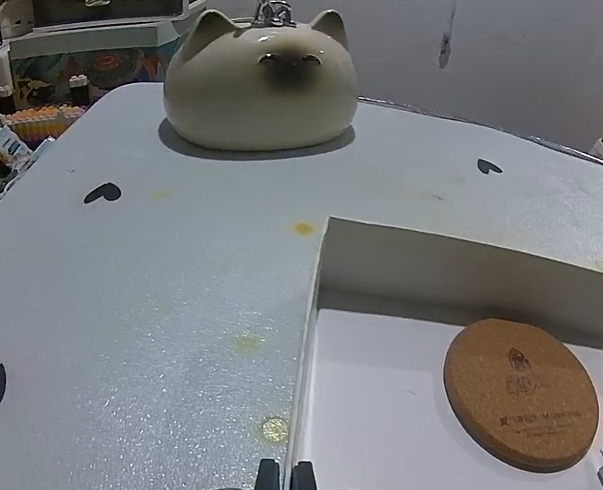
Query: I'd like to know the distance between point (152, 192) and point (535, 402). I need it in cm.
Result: 29.7 cm.
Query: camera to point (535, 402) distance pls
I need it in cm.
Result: 22.5 cm.
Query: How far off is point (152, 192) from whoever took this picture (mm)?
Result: 357 mm.
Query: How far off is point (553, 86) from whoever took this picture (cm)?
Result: 103.7 cm.
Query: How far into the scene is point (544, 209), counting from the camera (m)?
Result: 0.414 m.
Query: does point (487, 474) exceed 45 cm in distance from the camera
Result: No.
